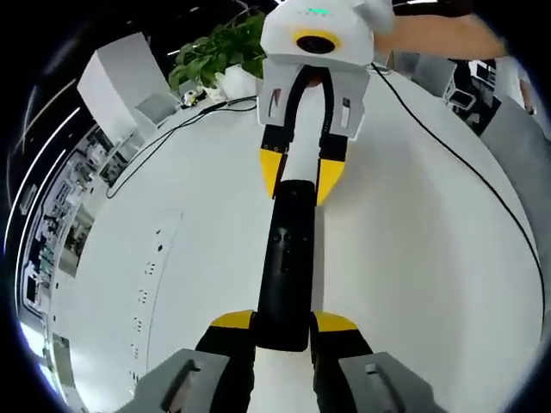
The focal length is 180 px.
The range from the camera to the surface at <339, 178> is 20.5 centimeters.
Straight-line distance, the surface at <339, 178> to the surface at <368, 158>: 5.6 centimeters.
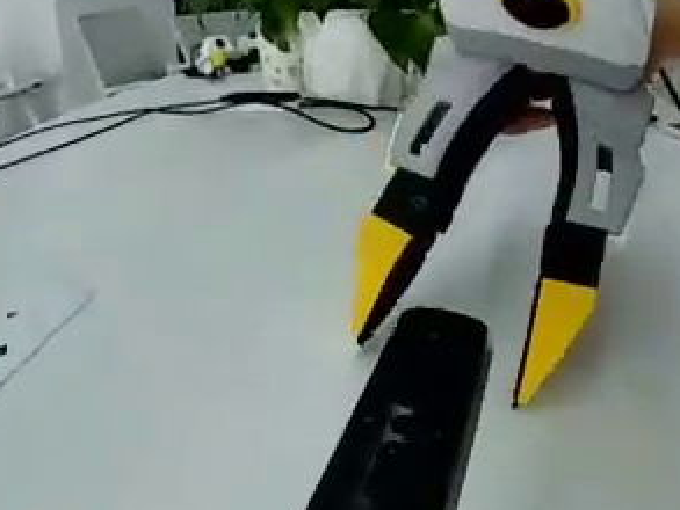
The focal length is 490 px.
The range from the camera to the surface at <407, 212> is 18.8 centimeters.
Straight-line distance, the surface at <599, 73> to the surface at <177, 309>: 21.8 centimeters.
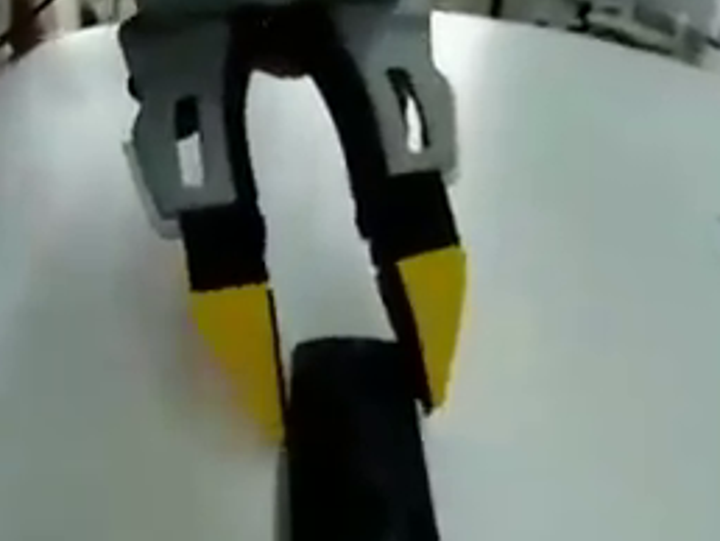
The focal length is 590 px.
The range from the camera to the surface at <609, 59> is 61.9 centimeters.
Straight-line distance, the surface at <595, 355> to the surface at <358, 447>: 11.1 centimeters.
